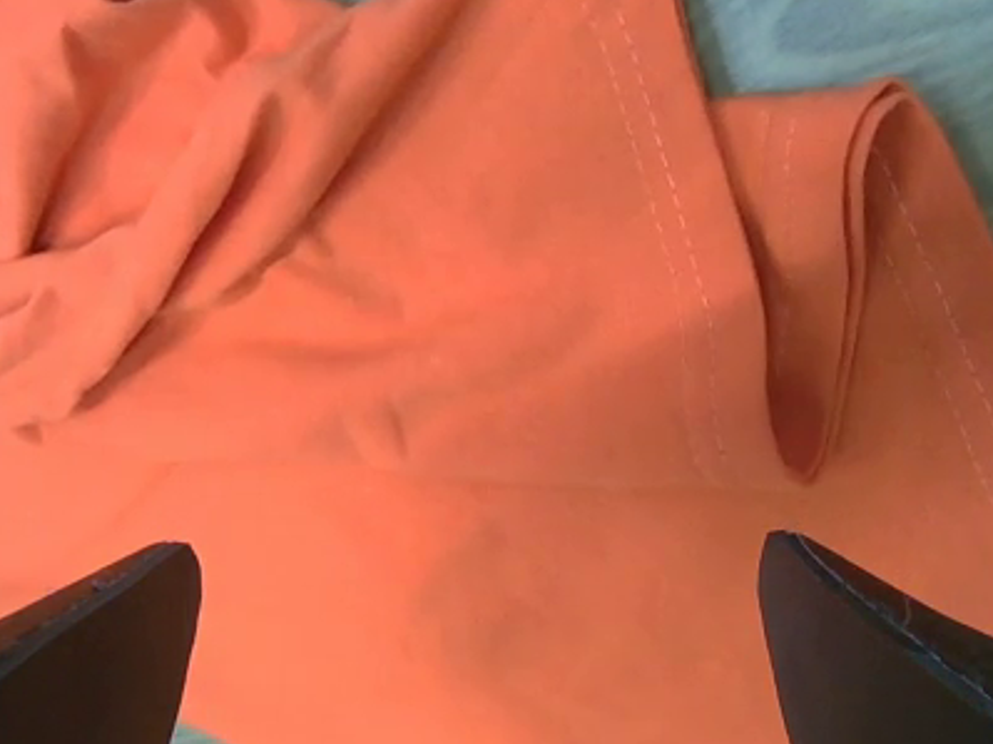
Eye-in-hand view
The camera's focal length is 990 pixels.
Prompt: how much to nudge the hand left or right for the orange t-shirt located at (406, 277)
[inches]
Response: left: 0.7 inches

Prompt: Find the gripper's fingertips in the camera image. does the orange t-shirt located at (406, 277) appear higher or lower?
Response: higher

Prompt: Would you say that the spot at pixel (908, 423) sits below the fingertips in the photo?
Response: no

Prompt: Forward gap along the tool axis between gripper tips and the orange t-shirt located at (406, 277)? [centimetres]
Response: 9.0 centimetres

